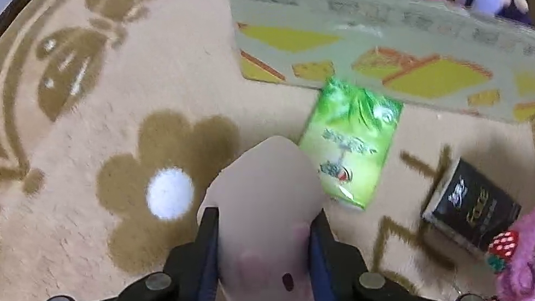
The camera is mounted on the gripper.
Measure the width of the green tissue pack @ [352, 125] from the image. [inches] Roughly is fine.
about 2 in
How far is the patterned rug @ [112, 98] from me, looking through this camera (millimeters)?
about 247 mm
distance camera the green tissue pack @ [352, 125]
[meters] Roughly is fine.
about 0.20 m
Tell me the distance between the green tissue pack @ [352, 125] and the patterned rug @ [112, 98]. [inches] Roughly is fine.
about 7 in
